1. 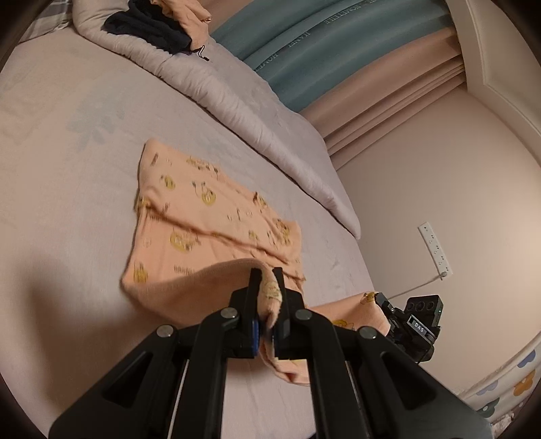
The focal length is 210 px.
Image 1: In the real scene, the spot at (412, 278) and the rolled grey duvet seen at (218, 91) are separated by one hundred forty-five centimetres, point to point.
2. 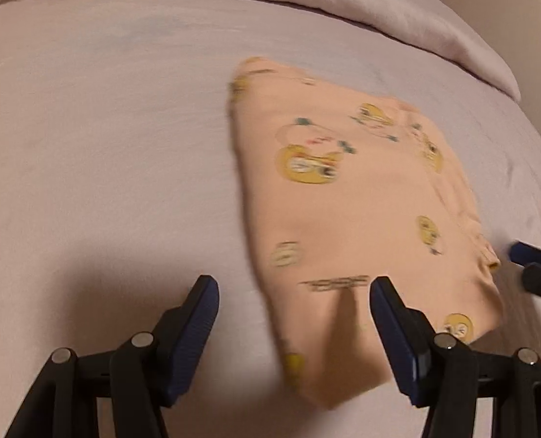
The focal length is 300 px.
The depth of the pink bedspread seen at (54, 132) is fifteen centimetres.
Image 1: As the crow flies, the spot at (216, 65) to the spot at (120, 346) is eighty-six centimetres.
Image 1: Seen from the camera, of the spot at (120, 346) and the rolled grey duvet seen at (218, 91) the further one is the rolled grey duvet seen at (218, 91).
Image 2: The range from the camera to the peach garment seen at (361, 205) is fifteen centimetres.
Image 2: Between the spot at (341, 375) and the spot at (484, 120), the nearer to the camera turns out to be the spot at (341, 375).
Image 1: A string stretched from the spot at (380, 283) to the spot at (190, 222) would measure one hundred thirty-seven centimetres.
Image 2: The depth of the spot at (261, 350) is thirteen centimetres.
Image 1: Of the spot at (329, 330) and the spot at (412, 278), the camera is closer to the spot at (329, 330).
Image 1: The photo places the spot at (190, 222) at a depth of twenty-seven centimetres.
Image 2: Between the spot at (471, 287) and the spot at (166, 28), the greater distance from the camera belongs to the spot at (166, 28).
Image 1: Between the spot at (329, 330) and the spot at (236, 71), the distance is one hundred two centimetres.
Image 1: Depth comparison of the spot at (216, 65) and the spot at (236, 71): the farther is the spot at (236, 71).
